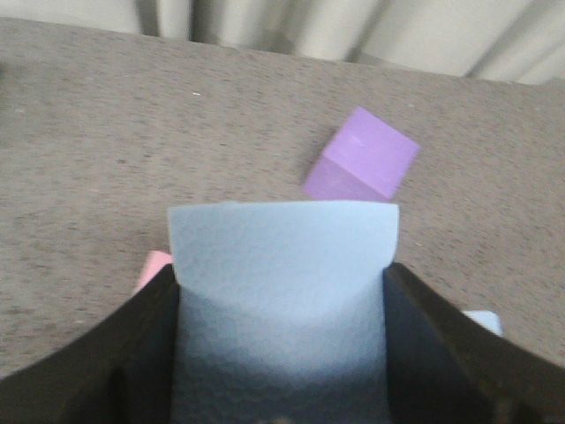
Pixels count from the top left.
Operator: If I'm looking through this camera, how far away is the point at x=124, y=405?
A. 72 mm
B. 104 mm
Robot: A. 72 mm
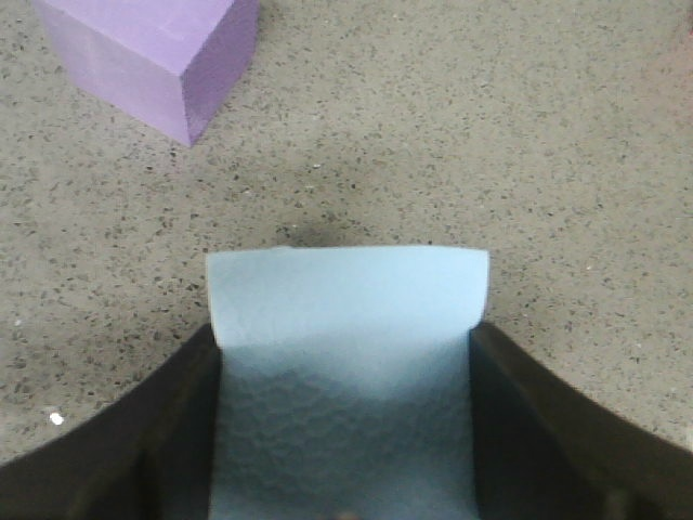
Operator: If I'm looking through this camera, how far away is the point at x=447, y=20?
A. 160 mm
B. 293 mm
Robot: B. 293 mm
